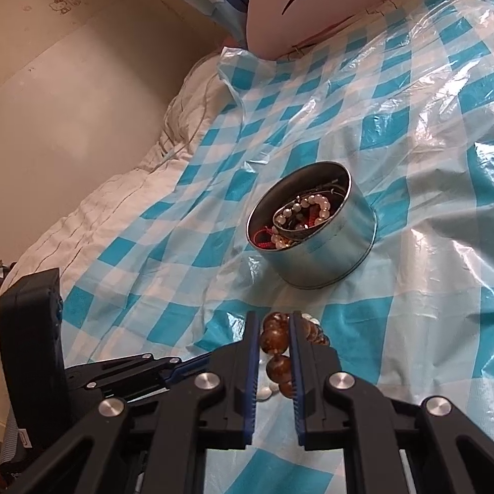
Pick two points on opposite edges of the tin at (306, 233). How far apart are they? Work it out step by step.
Real size ≈ 8.6 cm
Edge pixels: (272, 265), (355, 190)
Size in pixels = √((355 - 272)² + (265 - 190)²) = 112 px
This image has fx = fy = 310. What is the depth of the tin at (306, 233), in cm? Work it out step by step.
Distance from the camera = focal length × real size / size in pixels = 310 × 8.6 / 112 = 23.8 cm
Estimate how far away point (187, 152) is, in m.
0.72
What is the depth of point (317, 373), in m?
0.08
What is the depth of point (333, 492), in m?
0.11
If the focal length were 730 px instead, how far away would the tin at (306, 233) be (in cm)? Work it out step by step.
Distance from the camera = focal length × real size / size in pixels = 730 × 8.6 / 112 = 56.1 cm
